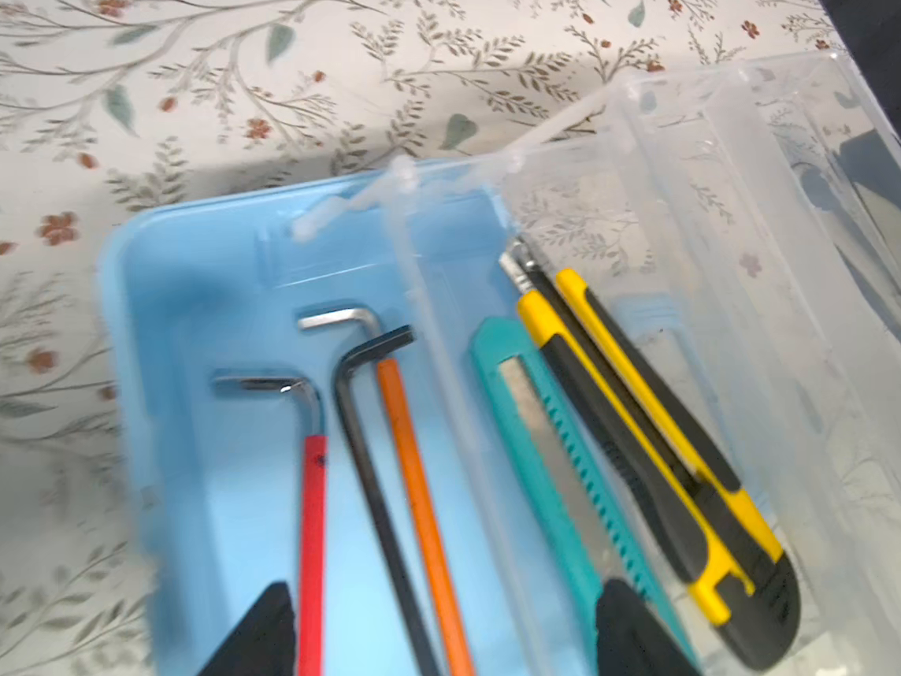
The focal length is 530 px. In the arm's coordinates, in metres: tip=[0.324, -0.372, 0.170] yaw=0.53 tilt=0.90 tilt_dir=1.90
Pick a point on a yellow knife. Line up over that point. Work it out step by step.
Yellow knife: at (652, 458)
Spot straight below the gripper: (352, 579)
Gap right in the image ≈ 0.094 m
Gap up in the image ≈ 0.038 m
Image right, in the arm's axes = (cos(yaw), sin(yaw)) = (cos(0.53), sin(0.53)) = (0.863, 0.506)
Image up, in the arm's axes = (-sin(yaw), cos(yaw)) = (-0.506, 0.863)
Move = gap right × image right + gap up × image up = 0.094 × (0.863, 0.506) + 0.038 × (-0.506, 0.863) = (0.062, 0.080) m
New position = tip + move = (0.324, -0.372) + (0.062, 0.080) = (0.386, -0.292) m
Length of the move = √(0.062² + 0.080²) = 0.101 m
Lined up to begin with (within 0.02 m)? 0.101 ≥ 0.02, so no
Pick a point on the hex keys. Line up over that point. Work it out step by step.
Hex keys: at (313, 531)
Spot straight below the gripper: (352, 579)
Gap right in the image ≈ -0.019 m
Gap up in the image ≈ 0.018 m
Image right, in the arm's axes = (cos(yaw), sin(yaw)) = (cos(0.53), sin(0.53)) = (0.863, 0.506)
Image up, in the arm's axes = (-sin(yaw), cos(yaw)) = (-0.506, 0.863)
Move = gap right × image right + gap up × image up = -0.019 × (0.863, 0.506) + 0.018 × (-0.506, 0.863) = (-0.026, 0.006) m
New position = tip + move = (0.324, -0.372) + (-0.026, 0.006) = (0.298, -0.366) m
Length of the move = √((-0.026)² + 0.006²) = 0.027 m
Lined up to begin with (within 0.02 m)? 0.027 ≥ 0.02, so no
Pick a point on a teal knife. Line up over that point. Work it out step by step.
Teal knife: at (554, 458)
Spot straight below the gripper: (352, 579)
Gap right in the image ≈ 0.060 m
Gap up in the image ≈ 0.038 m
Image right, in the arm's axes = (cos(yaw), sin(yaw)) = (cos(0.53), sin(0.53)) = (0.863, 0.506)
Image up, in the arm's axes = (-sin(yaw), cos(yaw)) = (-0.506, 0.863)
Move = gap right × image right + gap up × image up = 0.060 × (0.863, 0.506) + 0.038 × (-0.506, 0.863) = (0.033, 0.063) m
New position = tip + move = (0.324, -0.372) + (0.033, 0.063) = (0.357, -0.309) m
Length of the move = √(0.033² + 0.063²) = 0.071 m
Lined up to begin with (within 0.02 m)? 0.071 ≥ 0.02, so no
